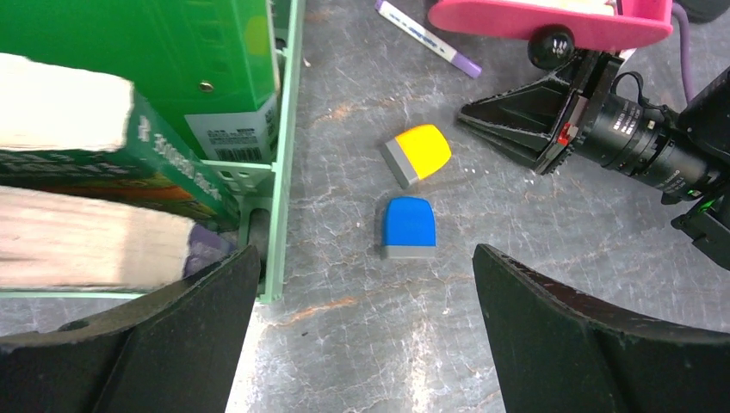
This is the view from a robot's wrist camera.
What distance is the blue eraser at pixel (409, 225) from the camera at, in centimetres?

I'd say 30.8 centimetres.

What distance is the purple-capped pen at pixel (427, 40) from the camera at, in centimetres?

I'd say 36.2 centimetres.

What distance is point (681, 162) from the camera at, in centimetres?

I'd say 28.8 centimetres.

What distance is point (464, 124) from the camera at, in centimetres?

I'd say 34.7 centimetres.

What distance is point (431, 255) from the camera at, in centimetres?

I'd say 30.6 centimetres.

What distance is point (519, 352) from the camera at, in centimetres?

I'd say 10.5 centimetres.

